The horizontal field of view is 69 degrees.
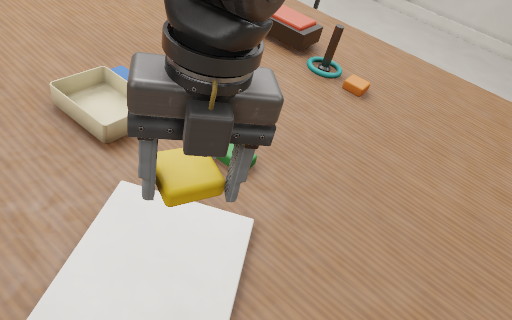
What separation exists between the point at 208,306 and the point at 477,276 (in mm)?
456

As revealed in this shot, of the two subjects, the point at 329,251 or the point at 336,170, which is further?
the point at 336,170

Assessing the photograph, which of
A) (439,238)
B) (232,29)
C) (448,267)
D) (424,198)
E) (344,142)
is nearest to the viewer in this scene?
(232,29)

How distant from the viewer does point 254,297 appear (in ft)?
1.65

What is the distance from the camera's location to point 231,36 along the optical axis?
0.732 feet

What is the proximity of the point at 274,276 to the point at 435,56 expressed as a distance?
144.89 inches

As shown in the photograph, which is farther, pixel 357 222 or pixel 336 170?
pixel 336 170

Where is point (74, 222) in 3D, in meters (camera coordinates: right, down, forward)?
(-0.258, 0.089, 0.527)

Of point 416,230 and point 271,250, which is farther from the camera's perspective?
point 416,230

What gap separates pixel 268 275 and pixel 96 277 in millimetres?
229

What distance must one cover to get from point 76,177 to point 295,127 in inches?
17.70

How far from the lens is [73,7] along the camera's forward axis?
1.00 metres

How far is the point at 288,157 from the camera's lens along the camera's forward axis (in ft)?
2.42

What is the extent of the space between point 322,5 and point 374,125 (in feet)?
11.38

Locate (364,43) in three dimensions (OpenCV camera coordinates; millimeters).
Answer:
(375, -402, 1279)

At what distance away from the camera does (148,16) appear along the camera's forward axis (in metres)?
1.06

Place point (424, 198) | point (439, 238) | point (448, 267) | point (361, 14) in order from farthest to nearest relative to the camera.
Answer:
1. point (361, 14)
2. point (424, 198)
3. point (439, 238)
4. point (448, 267)

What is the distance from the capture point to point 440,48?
377.9 cm

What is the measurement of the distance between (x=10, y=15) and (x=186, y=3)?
2.982ft

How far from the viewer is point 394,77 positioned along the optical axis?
1127mm

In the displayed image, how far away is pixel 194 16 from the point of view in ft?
0.75

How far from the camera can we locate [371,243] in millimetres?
620

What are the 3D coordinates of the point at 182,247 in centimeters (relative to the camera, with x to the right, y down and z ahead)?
(-10.3, 12.3, 52.0)
